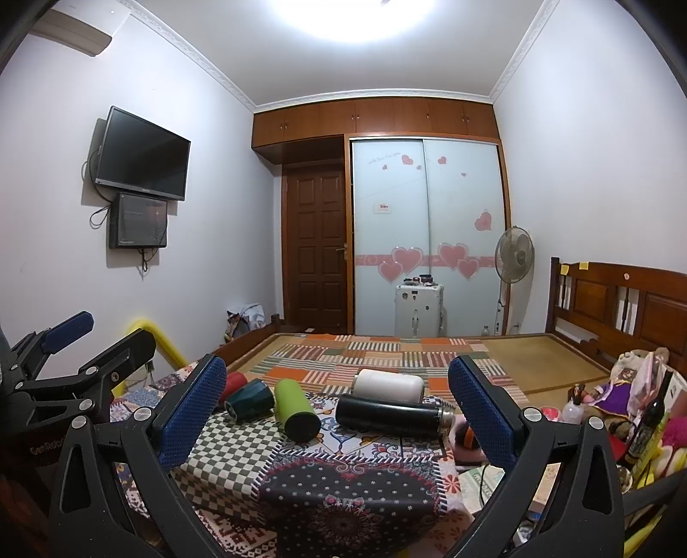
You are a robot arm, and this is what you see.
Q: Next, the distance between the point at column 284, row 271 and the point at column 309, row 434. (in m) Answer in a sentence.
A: The distance is about 2.93 m.
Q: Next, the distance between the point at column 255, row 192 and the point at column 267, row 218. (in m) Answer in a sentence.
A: The distance is about 0.42 m.
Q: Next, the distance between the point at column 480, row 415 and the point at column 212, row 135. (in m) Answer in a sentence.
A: The distance is about 2.40 m.
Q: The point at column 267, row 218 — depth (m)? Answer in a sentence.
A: The point at column 267, row 218 sits about 3.04 m away.
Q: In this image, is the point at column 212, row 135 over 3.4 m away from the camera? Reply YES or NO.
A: NO
